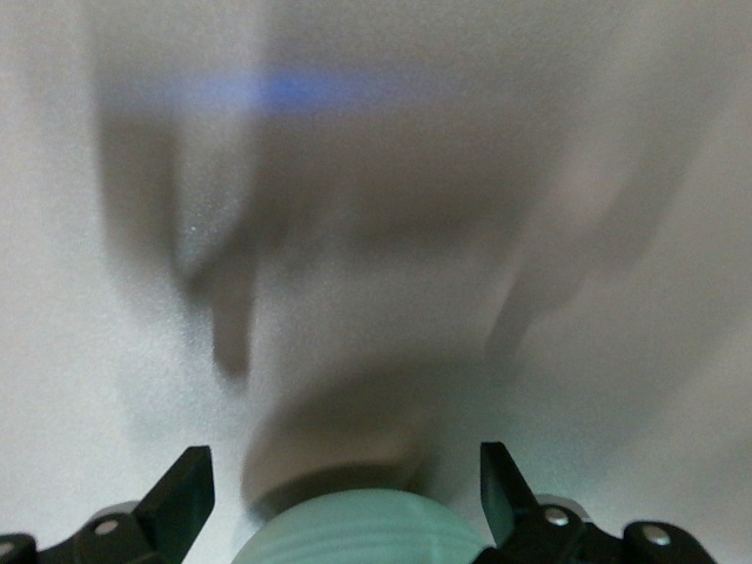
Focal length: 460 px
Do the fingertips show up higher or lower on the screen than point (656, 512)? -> higher
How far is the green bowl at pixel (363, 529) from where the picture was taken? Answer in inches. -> approx. 6 inches
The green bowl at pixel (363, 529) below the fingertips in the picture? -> yes
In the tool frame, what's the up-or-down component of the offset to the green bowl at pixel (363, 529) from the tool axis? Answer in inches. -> down 1 inch
